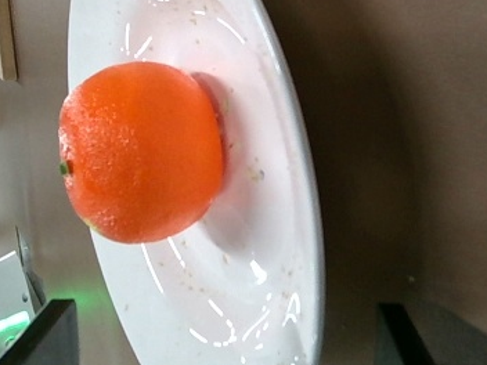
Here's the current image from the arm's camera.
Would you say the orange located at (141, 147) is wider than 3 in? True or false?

False

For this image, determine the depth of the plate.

9.4 in

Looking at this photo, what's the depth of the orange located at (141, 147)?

7.6 in

